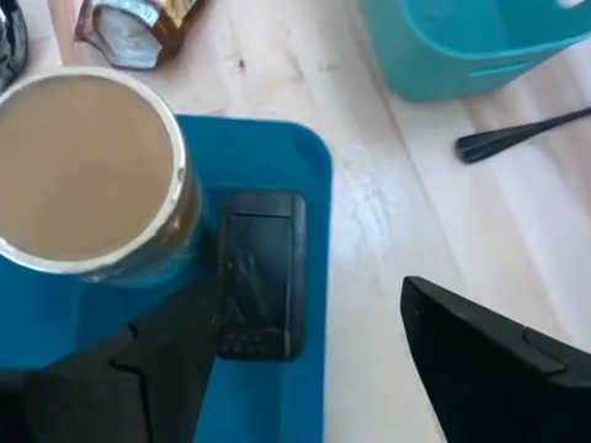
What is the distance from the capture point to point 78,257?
0.318 feet

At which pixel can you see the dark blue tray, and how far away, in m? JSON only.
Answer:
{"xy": [305, 166], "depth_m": 0.175}

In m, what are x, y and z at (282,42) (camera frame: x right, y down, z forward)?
(-0.008, -0.109, 0.244)

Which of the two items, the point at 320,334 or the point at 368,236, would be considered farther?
the point at 368,236

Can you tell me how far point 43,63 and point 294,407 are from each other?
236 mm

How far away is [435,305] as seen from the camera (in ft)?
0.28

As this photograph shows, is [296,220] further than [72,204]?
Yes

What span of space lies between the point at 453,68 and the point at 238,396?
0.630ft

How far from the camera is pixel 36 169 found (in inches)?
4.01

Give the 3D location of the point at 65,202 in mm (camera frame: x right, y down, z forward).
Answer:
(-60, -5, 101)

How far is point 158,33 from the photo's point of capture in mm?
206

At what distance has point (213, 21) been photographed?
0.794 ft

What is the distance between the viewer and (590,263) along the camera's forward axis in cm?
23.6

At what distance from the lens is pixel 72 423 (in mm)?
39

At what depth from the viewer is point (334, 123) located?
23.6 cm

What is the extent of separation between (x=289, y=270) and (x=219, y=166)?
8.2 cm

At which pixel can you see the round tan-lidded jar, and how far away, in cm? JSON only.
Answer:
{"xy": [73, 166], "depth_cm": 10.3}

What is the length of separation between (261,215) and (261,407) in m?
0.11

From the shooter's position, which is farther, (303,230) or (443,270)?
(443,270)
